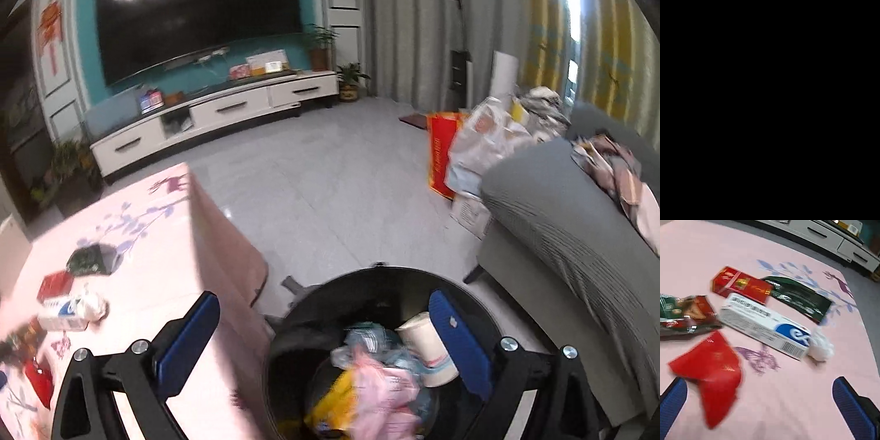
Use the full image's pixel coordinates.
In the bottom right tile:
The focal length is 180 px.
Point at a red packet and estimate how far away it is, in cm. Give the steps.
Position in the image: (740, 283)
Edge pixels: (714, 276), (766, 299)
Span in pixels = √((766 - 714)² + (299 - 276)²) = 57 px
Actual span ≈ 8.9 cm
Distance from the camera = focal length × actual span / span in pixels = 180 × 8.9 / 57 = 28.1 cm
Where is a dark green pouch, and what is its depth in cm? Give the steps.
Position in the image: (800, 297)
Edge pixels: (763, 277), (826, 313)
Span in pixels = √((826 - 763)² + (313 - 277)²) = 73 px
Actual span ≈ 13.2 cm
Distance from the camera = focal length × actual span / span in pixels = 180 × 13.2 / 73 = 32.5 cm
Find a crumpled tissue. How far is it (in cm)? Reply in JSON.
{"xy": [820, 346], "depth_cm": 23.3}
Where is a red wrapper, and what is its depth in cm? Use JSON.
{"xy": [713, 374], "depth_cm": 16.0}
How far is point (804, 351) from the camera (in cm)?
24.4
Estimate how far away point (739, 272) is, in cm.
29.5
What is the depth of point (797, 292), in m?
0.310
